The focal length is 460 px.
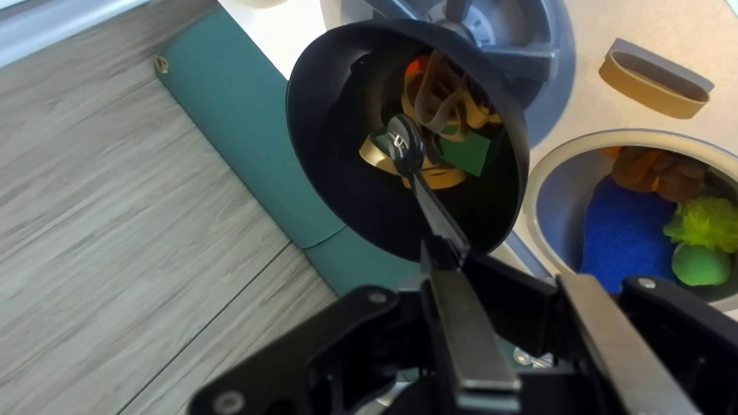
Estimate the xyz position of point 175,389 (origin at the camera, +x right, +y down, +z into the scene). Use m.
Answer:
(-0.562, 0.530, 1.333)

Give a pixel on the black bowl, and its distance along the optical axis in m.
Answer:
(333, 139), 0.354 m

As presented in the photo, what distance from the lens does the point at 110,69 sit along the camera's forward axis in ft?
4.519

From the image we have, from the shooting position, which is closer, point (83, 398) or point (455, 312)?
point (455, 312)

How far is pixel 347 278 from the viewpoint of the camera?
1.613 meters

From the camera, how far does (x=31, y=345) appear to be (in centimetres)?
116.0

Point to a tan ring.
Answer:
(653, 87)

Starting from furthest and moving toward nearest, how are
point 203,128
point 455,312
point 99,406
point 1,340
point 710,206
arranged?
point 203,128 > point 99,406 > point 1,340 > point 710,206 > point 455,312

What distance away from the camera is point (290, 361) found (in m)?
0.089

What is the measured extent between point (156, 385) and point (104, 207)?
1.740ft

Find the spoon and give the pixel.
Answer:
(438, 212)

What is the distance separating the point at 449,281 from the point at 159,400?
1.432m

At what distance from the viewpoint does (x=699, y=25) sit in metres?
0.227

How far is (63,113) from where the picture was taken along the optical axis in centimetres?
128.3

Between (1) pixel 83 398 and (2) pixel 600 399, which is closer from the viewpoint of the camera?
(2) pixel 600 399

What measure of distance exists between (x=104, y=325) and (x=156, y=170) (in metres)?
0.469

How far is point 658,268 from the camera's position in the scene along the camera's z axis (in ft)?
1.094

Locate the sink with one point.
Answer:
[544,165]

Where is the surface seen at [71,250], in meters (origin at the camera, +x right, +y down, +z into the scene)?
(-0.808, 0.116, 1.240)

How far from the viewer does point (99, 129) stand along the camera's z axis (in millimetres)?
1329

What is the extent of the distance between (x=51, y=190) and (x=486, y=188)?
1.323 meters
